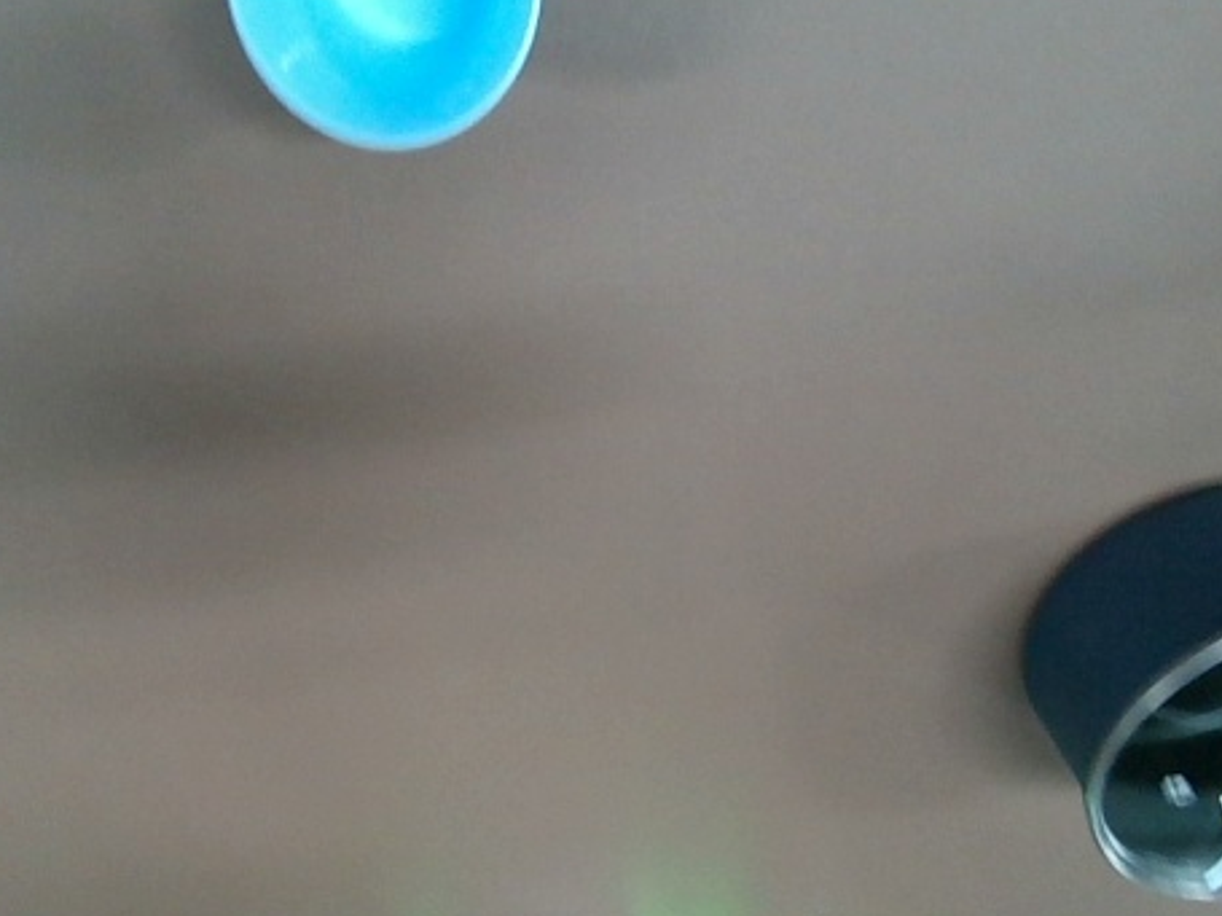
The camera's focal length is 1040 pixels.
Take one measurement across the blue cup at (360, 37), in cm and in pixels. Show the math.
Real span ≈ 7.6 cm
Edges: (237, 37), (535, 37)
Span in pixels = 535 - 237 = 298 px
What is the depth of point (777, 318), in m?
0.387
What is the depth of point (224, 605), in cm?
45.8
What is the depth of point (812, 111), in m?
0.345
